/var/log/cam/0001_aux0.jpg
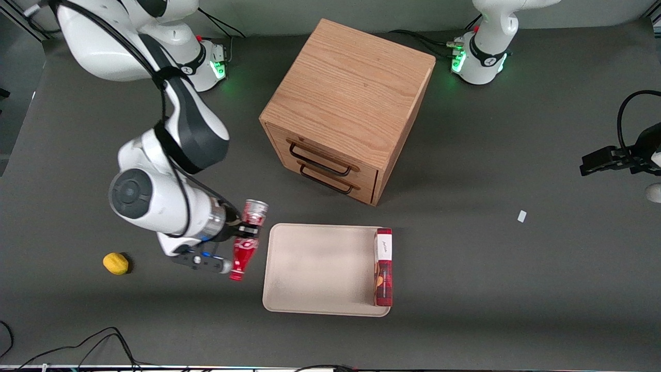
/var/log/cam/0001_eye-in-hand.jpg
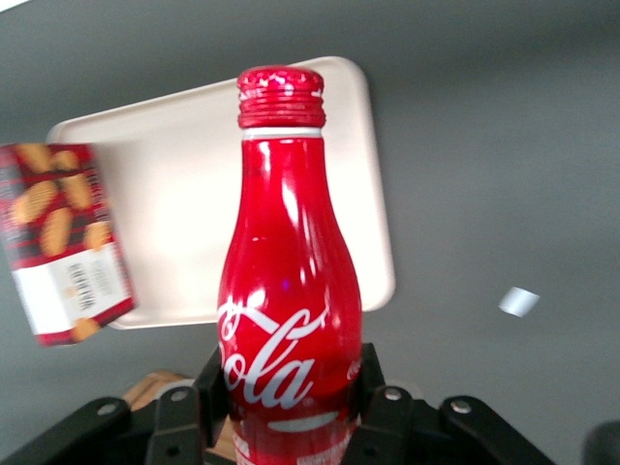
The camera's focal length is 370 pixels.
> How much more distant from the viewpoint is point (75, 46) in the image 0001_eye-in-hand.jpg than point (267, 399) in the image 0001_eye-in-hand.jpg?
32.6 centimetres
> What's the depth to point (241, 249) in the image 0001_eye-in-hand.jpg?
10.8 centimetres
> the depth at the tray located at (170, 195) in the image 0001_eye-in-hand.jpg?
44.3 centimetres
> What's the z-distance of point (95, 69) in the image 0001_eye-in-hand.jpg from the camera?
43.5 centimetres
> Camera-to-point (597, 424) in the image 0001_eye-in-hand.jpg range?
38.7 centimetres
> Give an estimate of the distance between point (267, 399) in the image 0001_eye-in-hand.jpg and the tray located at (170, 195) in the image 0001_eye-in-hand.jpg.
38.2 centimetres
